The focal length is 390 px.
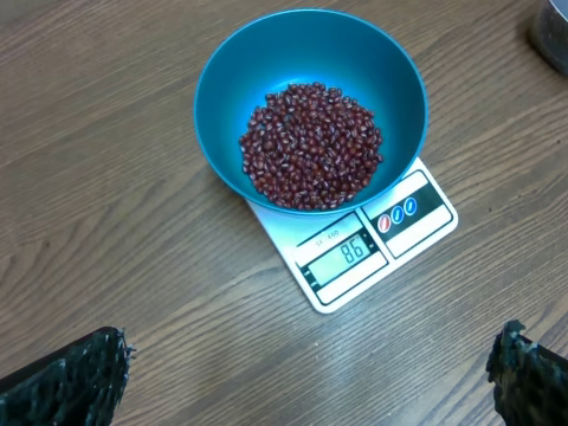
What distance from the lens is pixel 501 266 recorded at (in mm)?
332

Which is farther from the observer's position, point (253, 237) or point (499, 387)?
point (253, 237)

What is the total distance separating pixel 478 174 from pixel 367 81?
14.2cm

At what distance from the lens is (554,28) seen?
347mm

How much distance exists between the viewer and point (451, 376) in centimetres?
30.9

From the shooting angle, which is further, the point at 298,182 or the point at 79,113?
the point at 79,113

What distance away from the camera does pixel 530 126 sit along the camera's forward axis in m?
0.369

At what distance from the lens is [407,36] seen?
0.409 m

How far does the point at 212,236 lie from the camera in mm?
357

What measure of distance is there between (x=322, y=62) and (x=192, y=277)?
22.2 cm

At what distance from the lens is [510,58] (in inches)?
15.49

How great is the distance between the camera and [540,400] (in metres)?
0.074

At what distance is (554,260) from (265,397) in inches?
11.13

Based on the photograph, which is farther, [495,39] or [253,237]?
[495,39]

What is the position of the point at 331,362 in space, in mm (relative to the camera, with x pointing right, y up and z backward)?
(41, -125, -319)

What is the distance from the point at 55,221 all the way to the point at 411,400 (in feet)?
1.161

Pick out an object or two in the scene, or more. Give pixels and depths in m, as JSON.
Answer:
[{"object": "white scale", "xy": [347, 256], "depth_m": 0.327}]

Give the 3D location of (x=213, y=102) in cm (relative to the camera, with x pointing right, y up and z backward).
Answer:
(-5.4, 8.5, -30.2)
